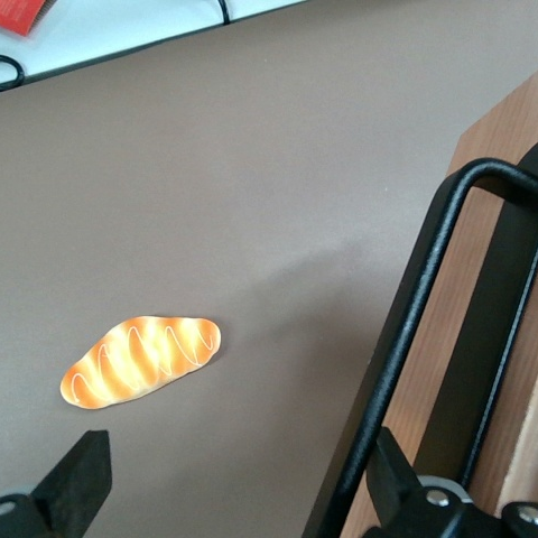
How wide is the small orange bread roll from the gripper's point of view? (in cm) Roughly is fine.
6 cm.
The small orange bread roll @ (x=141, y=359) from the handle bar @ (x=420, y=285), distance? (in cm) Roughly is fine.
27 cm.
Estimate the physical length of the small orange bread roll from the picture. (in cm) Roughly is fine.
13 cm.
